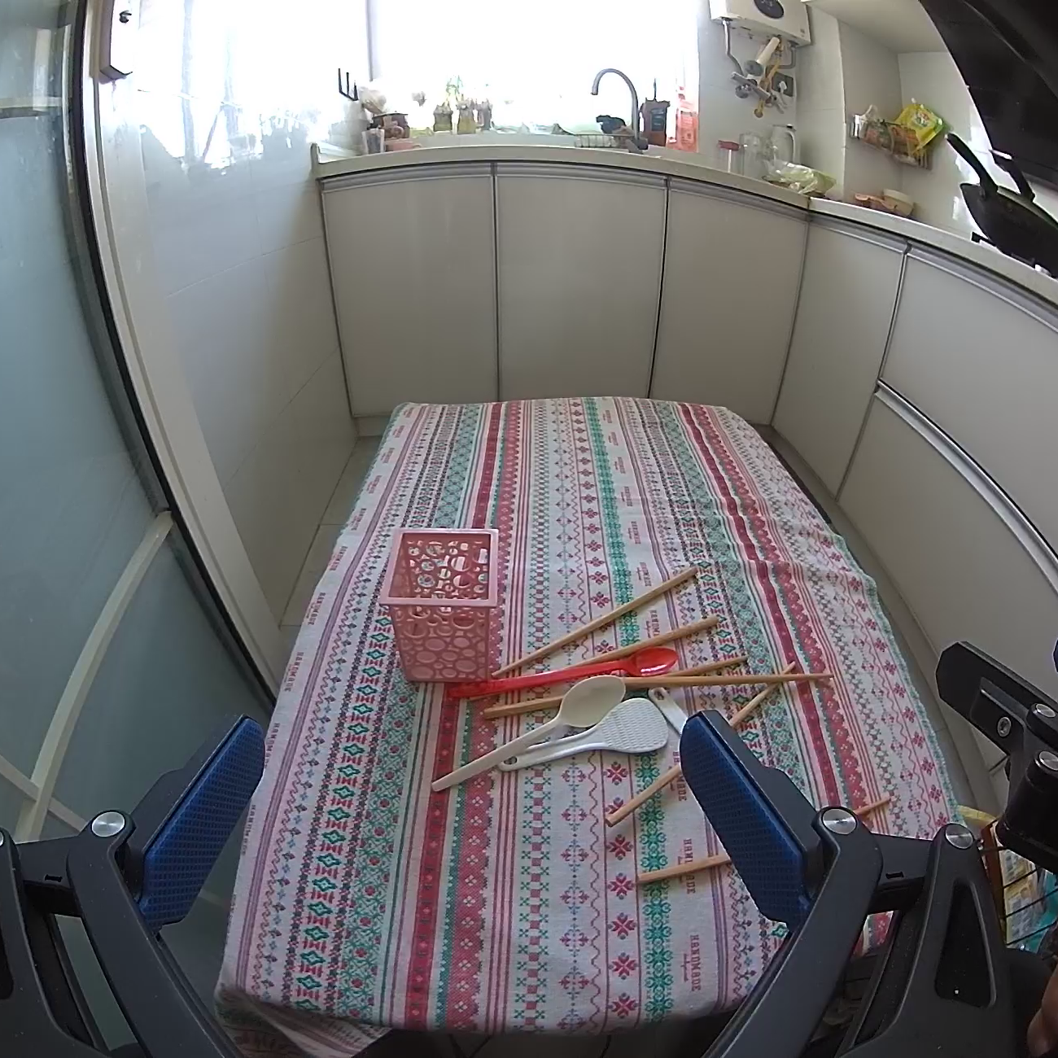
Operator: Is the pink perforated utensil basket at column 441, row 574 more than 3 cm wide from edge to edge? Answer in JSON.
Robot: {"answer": true}
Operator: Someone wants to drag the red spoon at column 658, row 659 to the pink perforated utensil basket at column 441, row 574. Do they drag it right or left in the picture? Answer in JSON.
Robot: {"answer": "left"}
